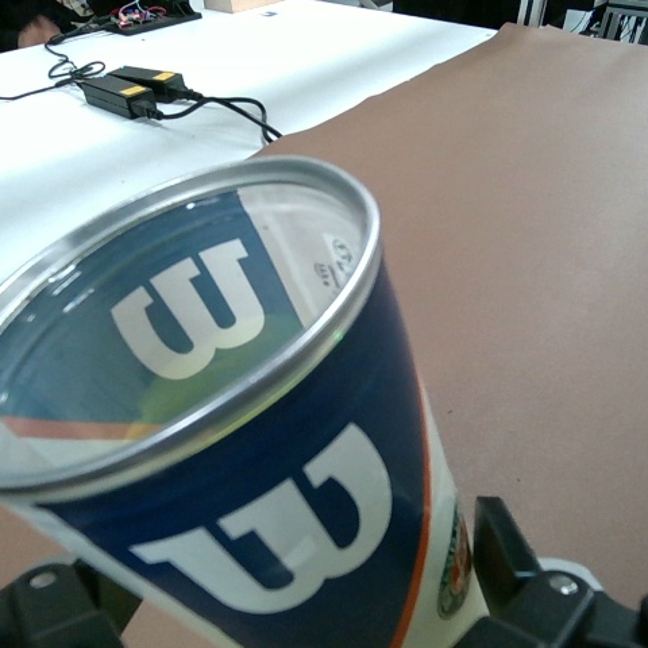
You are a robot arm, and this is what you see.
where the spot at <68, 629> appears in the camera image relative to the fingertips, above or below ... Below
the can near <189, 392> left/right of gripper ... Left
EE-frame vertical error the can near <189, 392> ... Up: 4 cm
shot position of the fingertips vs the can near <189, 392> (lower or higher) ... Lower
